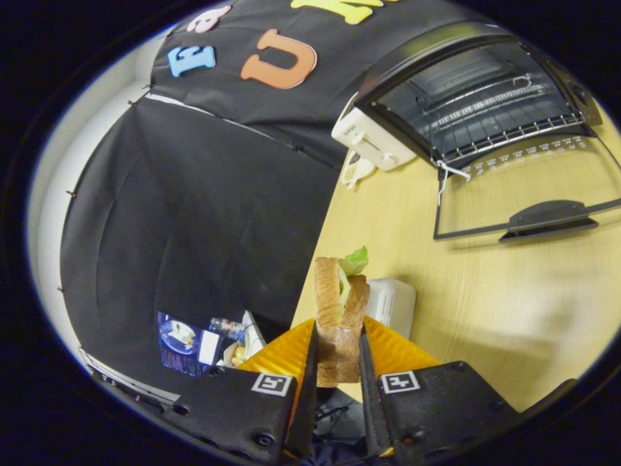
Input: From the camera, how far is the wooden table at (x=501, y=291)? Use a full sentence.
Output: The range from the camera to the wooden table at (x=501, y=291) is 132 millimetres.
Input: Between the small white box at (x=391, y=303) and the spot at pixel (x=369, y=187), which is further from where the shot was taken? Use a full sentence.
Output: Of the pair the spot at pixel (x=369, y=187) and the small white box at (x=391, y=303), the one farther out is the spot at pixel (x=369, y=187).
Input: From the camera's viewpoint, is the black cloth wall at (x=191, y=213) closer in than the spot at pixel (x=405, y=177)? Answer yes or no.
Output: No
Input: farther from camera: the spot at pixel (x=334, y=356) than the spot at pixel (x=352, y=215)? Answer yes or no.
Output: No
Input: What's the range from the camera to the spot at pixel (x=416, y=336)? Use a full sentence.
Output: The distance between the lens and the spot at pixel (x=416, y=336) is 192 millimetres.
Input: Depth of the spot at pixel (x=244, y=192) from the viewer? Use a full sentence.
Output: The distance between the lens and the spot at pixel (x=244, y=192) is 900 millimetres.
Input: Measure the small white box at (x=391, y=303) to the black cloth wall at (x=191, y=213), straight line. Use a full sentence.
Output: The segment joining the small white box at (x=391, y=303) and the black cloth wall at (x=191, y=213) has a length of 898 millimetres.
